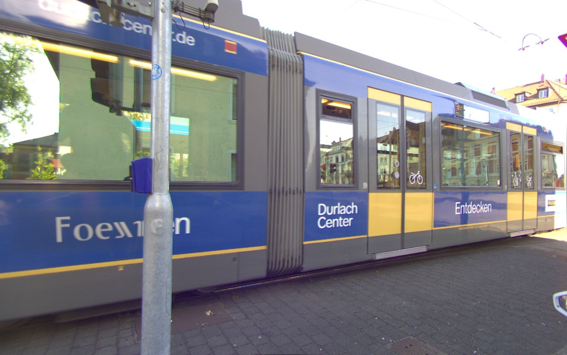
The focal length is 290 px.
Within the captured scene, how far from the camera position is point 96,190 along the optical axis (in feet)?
7.99

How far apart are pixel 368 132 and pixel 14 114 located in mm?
6597

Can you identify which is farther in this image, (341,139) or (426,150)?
(426,150)

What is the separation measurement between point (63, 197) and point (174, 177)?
0.94 m

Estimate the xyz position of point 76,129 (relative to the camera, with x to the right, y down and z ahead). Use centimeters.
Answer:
(-206, -47, 286)

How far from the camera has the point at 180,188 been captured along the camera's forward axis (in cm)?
286

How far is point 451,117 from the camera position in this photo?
17.6 ft

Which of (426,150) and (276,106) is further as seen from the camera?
(426,150)

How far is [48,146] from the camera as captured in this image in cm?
270

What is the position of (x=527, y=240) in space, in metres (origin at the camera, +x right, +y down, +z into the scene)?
(6.02, 1.45, 7.23)

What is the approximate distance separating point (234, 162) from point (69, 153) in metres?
1.50

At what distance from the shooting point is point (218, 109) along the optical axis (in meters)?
3.08

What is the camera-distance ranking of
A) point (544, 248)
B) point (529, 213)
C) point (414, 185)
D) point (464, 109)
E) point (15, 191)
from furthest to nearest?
point (529, 213) → point (544, 248) → point (464, 109) → point (414, 185) → point (15, 191)

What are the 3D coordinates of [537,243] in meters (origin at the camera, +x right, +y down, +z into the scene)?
(5.90, 1.43, 6.81)

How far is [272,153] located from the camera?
3506 mm

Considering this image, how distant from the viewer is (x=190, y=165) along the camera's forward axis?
2.98m

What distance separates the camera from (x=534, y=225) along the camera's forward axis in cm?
717

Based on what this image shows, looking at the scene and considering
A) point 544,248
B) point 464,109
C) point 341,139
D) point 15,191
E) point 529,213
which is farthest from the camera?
point 529,213

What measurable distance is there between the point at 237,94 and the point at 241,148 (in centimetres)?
58

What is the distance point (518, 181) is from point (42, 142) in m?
8.80

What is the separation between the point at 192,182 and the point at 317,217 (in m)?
1.62

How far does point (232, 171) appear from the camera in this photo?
3230mm

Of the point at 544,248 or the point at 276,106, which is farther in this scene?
the point at 544,248
